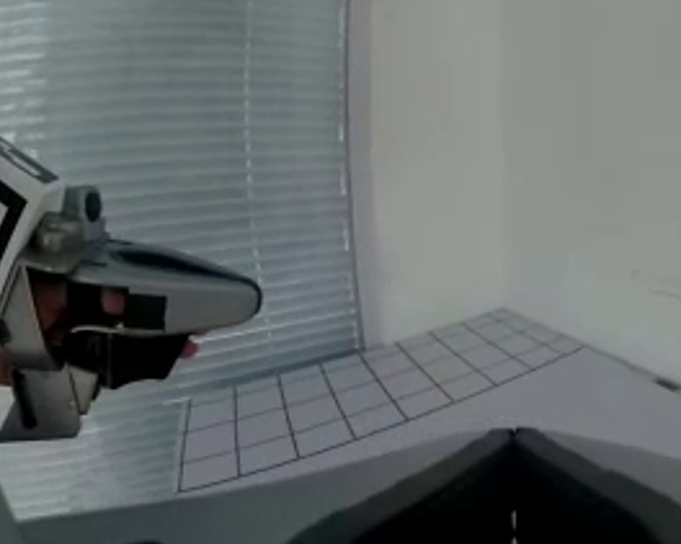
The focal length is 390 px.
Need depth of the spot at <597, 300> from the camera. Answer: About 20.0 inches.
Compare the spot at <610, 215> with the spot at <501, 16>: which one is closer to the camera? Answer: The spot at <610, 215>.
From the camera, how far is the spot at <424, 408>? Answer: About 19.5 inches.
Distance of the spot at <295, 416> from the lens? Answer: About 21.2 inches.
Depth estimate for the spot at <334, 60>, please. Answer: About 24.1 inches.
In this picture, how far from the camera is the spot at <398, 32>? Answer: About 23.5 inches.
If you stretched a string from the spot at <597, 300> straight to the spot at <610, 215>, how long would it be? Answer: About 5.6 inches.
